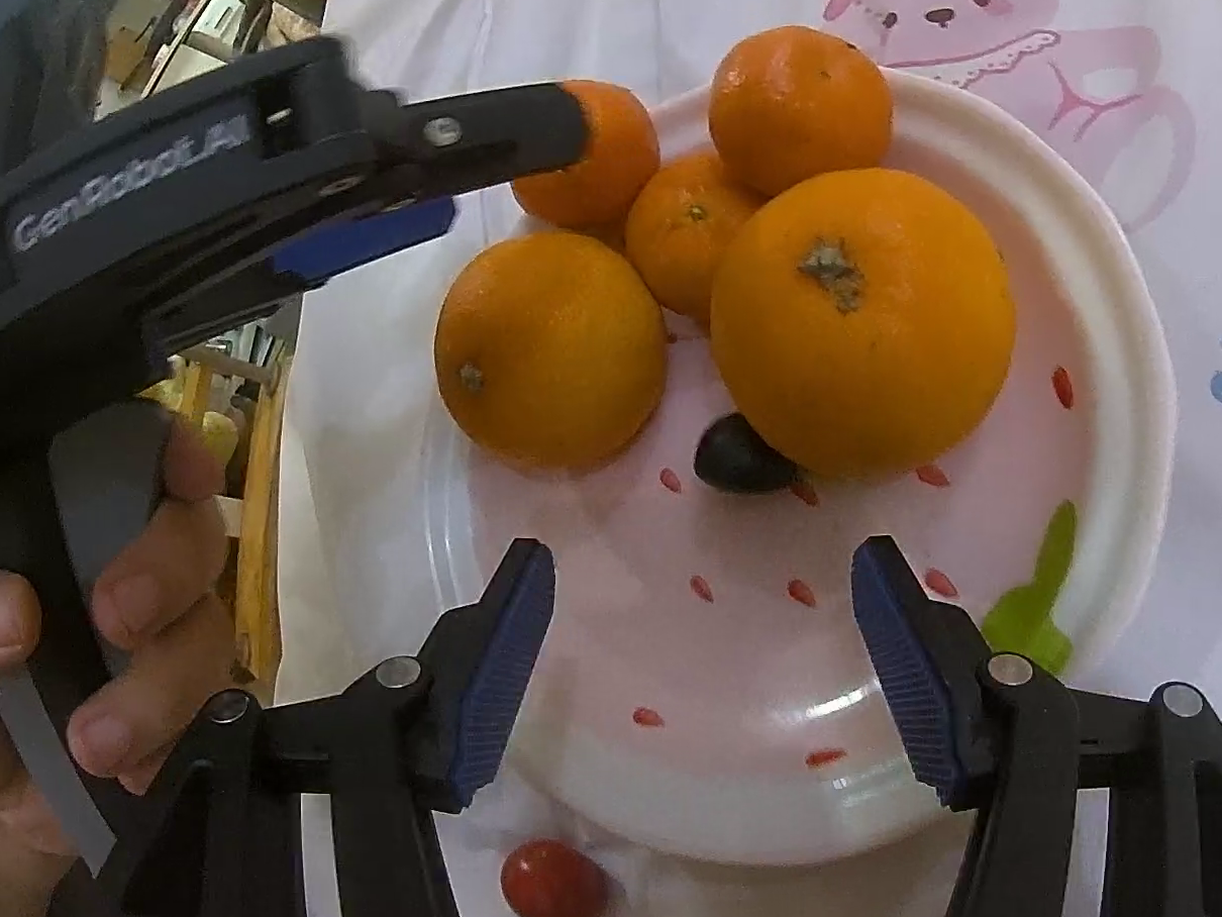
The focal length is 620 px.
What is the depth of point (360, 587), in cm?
19.8
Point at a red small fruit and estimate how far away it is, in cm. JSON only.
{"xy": [552, 881], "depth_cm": 12.9}
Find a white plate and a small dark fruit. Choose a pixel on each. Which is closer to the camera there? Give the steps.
White plate: pixel (1118, 285), depth ~ 9.9 cm
Small dark fruit: pixel (741, 460), depth ~ 13.7 cm
Compare the depths: 9.9 < 13.7
Closer to the camera: white plate
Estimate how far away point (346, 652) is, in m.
0.202
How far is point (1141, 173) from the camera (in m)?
0.108
